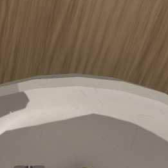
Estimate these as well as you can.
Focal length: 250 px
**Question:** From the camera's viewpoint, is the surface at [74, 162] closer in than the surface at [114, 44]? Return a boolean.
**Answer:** False

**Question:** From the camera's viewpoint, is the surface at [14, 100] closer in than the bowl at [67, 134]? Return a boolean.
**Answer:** True

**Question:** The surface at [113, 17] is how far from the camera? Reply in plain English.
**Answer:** The range from the camera to the surface at [113, 17] is 11.7 cm.

